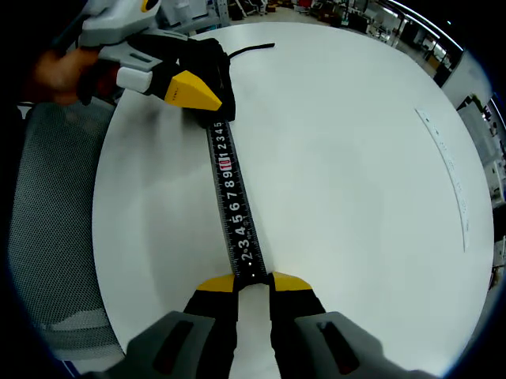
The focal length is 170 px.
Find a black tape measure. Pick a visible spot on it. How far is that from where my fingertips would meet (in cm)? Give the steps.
Where the fingertips would meet: pixel (260, 271), depth ≈ 12.5 cm
Black tape measure: pixel (245, 254), depth ≈ 11.4 cm
Ahead = object depth - fingertip depth = 11.4 - 12.5 = -1.1 cm
Right of the fingertips ≈ -1.1 cm
Down from the fingertips ≈ -1.9 cm
Straight-line distance = √(ahead² + right² + down²) = √((-1.1)² + (-1.1)² + (-1.9)²) = 2.5 cm
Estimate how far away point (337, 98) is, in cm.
17.5
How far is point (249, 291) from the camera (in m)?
0.119
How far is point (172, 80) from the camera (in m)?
0.095
